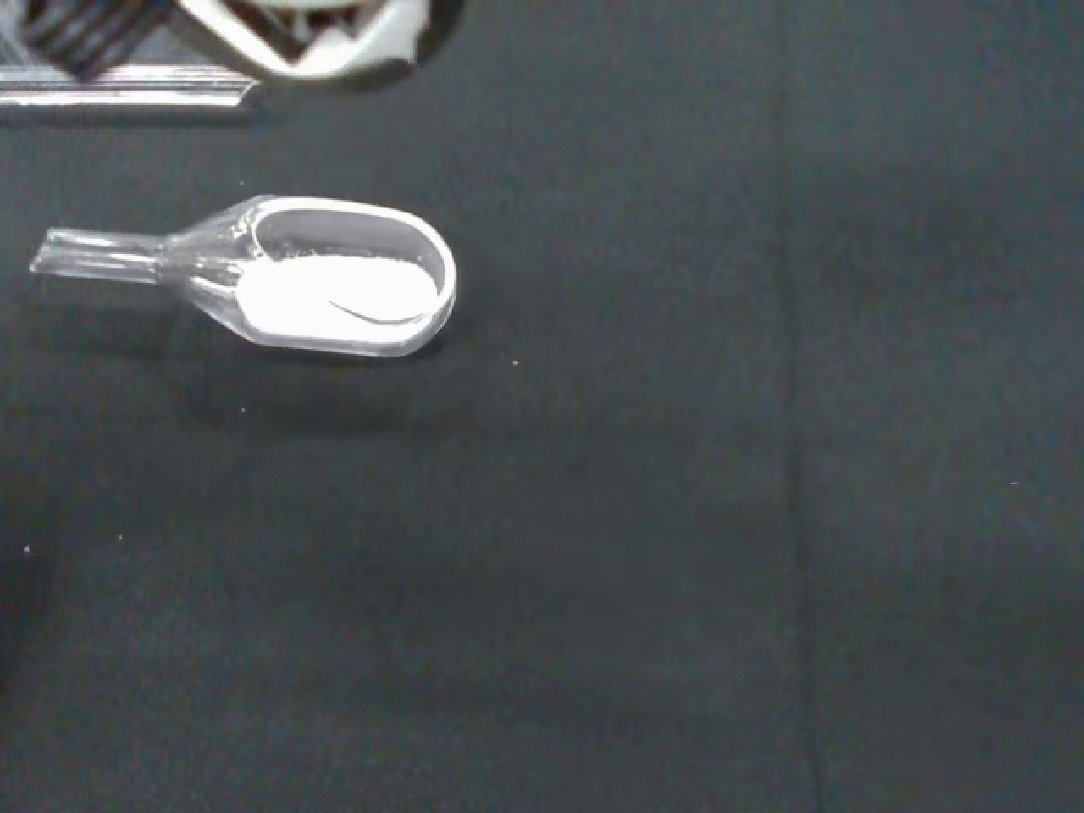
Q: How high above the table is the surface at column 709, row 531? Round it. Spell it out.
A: Zero centimetres
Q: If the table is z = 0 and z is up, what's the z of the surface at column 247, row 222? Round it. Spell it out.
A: Two centimetres
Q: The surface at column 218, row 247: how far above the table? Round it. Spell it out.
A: Two centimetres
